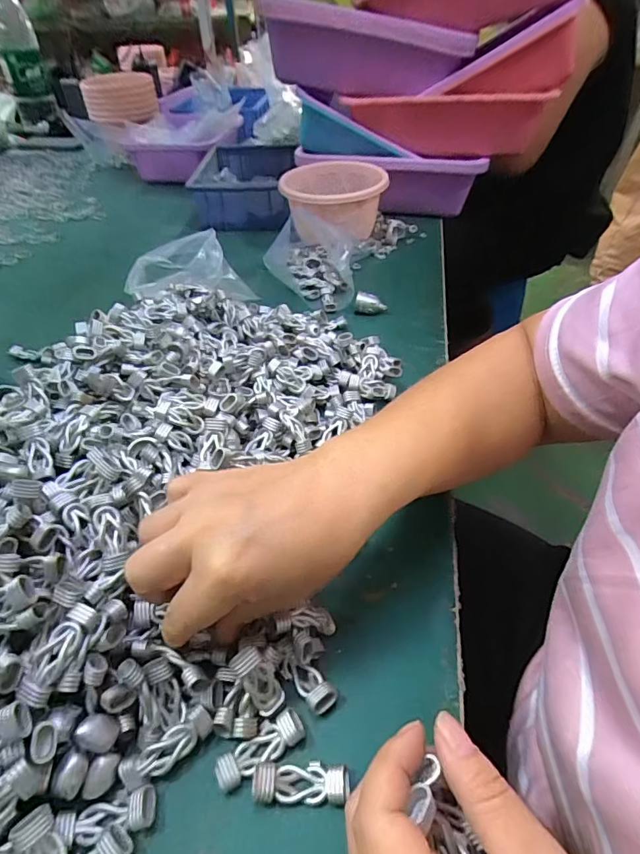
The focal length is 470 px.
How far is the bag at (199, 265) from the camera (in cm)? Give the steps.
Opposite edges: (124, 291), (255, 295)
Real size ~ 15.2 cm
Apparent size = sqrt((255 - 124)**2 + (295 - 291)**2) = 131 px
Distance = focal length * real size / apparent size = 470 * 15.2 / 131 = 54.5 cm
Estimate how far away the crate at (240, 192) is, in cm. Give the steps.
Opposite edges: (198, 225), (294, 147)
Real size ~ 21.0 cm
Apparent size = sqrt((294 - 198)**2 + (225 - 147)**2) = 124 px
Distance = focal length * real size / apparent size = 470 * 21.0 / 124 = 79.6 cm
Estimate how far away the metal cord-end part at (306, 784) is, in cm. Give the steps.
Opposite edges: (251, 784), (350, 784)
Real size ~ 4.7 cm
Apparent size = 350 - 251 = 99 px
Distance = focal length * real size / apparent size = 470 * 4.7 / 99 = 22.3 cm
